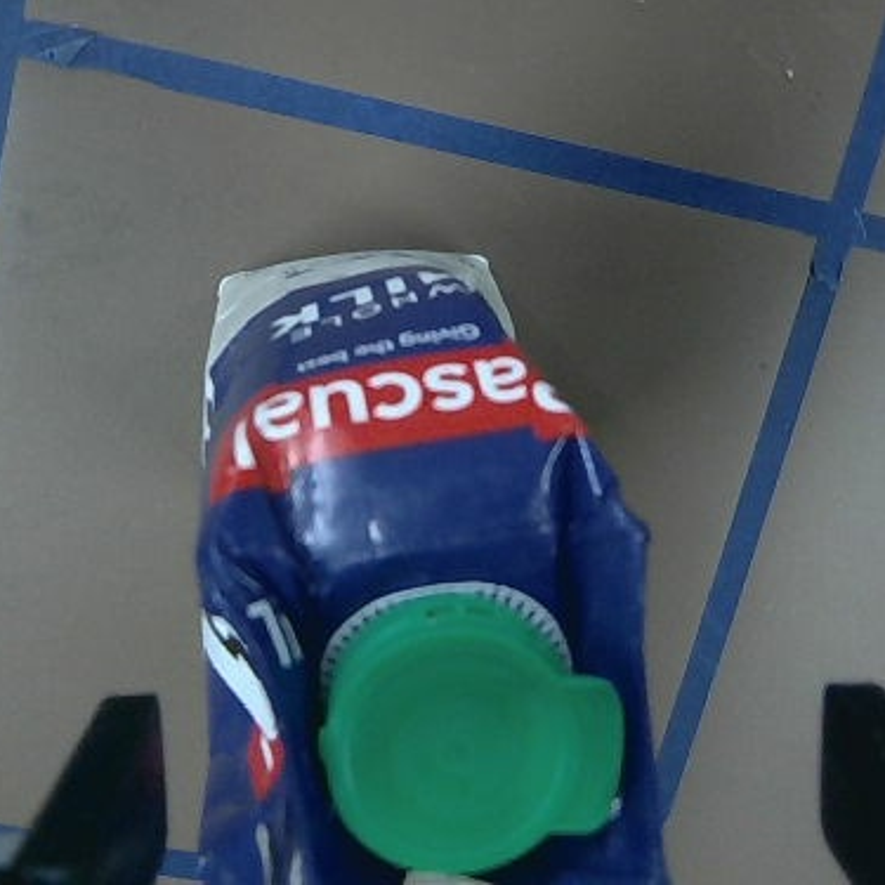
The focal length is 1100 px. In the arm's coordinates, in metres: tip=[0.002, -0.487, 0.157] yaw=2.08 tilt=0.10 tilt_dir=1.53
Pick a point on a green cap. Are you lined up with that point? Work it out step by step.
Green cap: at (468, 735)
Where the gripper would land: (484, 713)
Offset right in the image ≈ -0.006 m
Offset up in the image ≈ 0.015 m, after correcting for the viewing angle (in raw pixels, the point is below the landing spot)
Image right, in the arm's axes = (cos(yaw), sin(yaw)) = (cos(2.08), sin(2.08)) = (-0.487, 0.873)
Image up, in the arm's axes = (-sin(yaw), cos(yaw)) = (-0.873, -0.487)
Move = offset right · image right + offset up · image up = -0.006 · (-0.487, 0.873) + 0.015 · (-0.873, -0.487) = (-0.010, -0.013) m
Goal = tip + move = (0.002, -0.487) + (-0.010, -0.013) = (-0.008, -0.500) m
Distance to move = √((-0.010)² + (-0.013)²) = 0.016 m
Lined up (within 0.02 m)? 0.016 < 0.02, so yes
